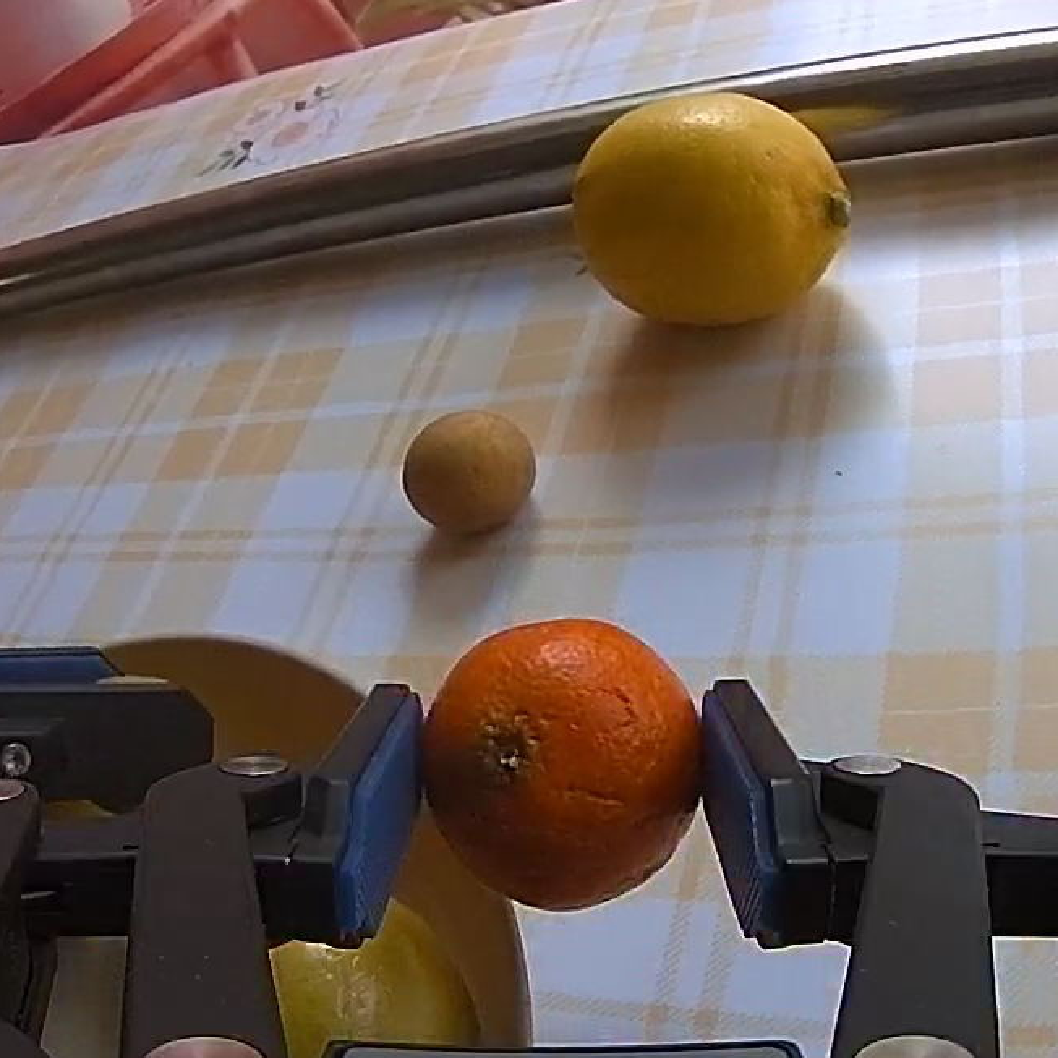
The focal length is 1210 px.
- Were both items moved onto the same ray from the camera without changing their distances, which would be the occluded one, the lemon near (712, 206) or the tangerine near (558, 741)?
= the lemon
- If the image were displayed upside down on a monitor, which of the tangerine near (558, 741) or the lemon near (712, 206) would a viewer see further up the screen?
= the tangerine
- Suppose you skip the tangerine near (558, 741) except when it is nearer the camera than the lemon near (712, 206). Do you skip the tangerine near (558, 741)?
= no
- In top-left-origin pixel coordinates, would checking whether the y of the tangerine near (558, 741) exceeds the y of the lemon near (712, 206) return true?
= yes
